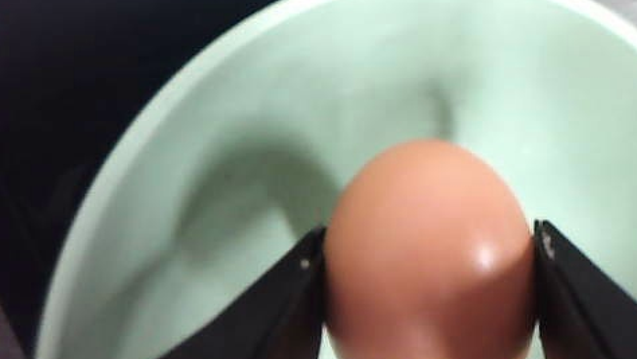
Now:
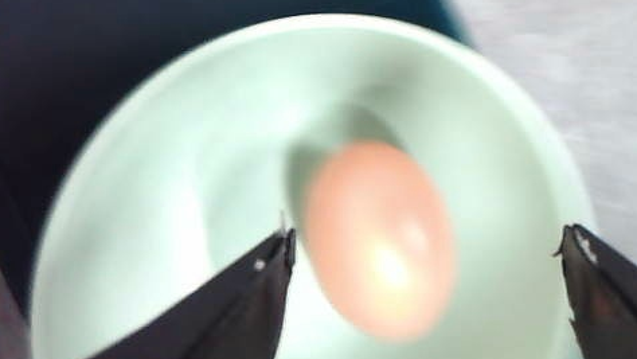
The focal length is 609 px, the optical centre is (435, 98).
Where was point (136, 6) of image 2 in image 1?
out of view
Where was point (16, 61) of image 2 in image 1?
[11, 16]
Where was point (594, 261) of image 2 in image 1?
on the gripper
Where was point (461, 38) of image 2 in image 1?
hidden
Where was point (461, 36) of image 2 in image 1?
hidden
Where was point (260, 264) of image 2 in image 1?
on the gripper
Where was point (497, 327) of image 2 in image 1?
out of view
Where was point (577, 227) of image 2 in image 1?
on the gripper
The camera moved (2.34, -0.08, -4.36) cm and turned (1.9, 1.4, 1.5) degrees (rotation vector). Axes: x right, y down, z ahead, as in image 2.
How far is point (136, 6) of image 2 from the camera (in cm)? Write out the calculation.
Same point in image 1: out of view, so can't triangulate
Estimated depth ≈ 19.9 cm
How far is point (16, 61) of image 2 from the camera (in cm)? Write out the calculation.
Same point in image 1: (11, 16)
Lens distortion: small
With the camera's turn undone = (11, 16) rotated by (-1.9, -1.4, -1.5) degrees = (-12, 47)
Parallax in x = -12 - 16 = -28 px
Pixels from centre = -12 - 435 = -447 px
Depth = (focal length · move right - pixels from centre · move ahead) / parallax = (609 · 2.34 - (-447) · (-4.36)) / (-28) = (1425.06 - 1948.92) / (-28) = -523.86 / (-28) = 18.7 cm
